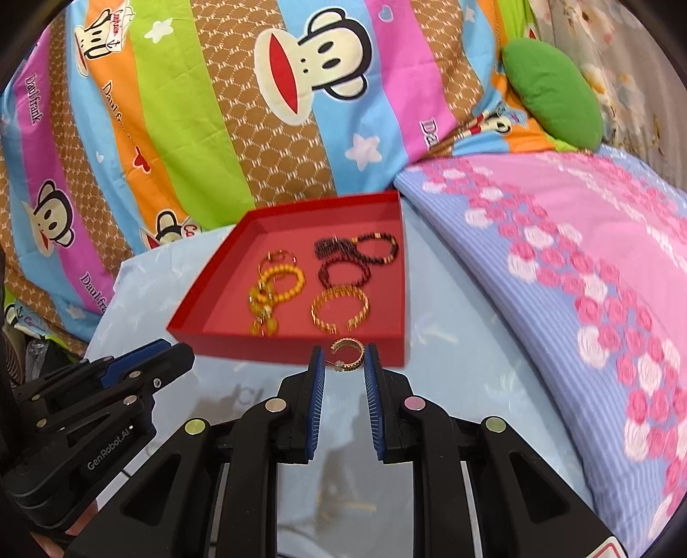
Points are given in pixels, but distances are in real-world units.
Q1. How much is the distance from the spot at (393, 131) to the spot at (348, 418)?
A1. 41.5 cm.

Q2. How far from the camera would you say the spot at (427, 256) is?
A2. 30.9 cm.

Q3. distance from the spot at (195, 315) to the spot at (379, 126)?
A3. 38.9 cm.

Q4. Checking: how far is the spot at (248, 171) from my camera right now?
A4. 39.0 cm.

